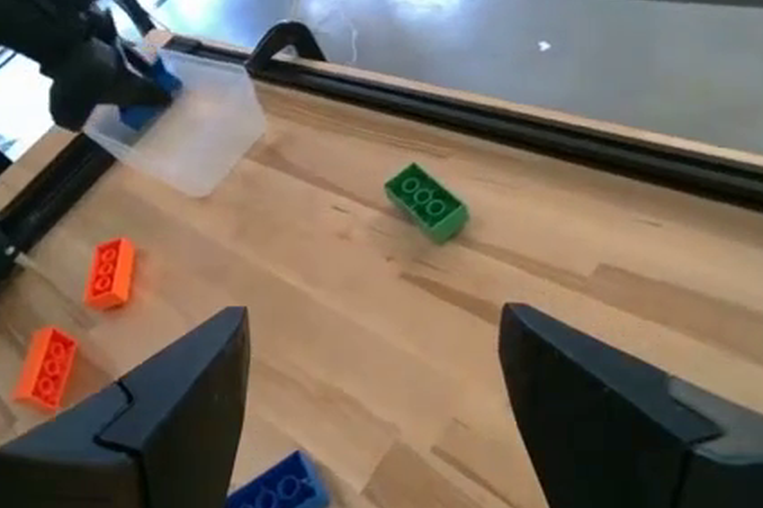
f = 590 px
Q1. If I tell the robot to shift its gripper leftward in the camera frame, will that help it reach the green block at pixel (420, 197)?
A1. no

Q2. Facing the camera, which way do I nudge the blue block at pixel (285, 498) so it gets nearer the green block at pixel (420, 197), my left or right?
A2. left

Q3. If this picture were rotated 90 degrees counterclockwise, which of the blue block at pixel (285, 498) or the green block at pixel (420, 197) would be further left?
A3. the green block

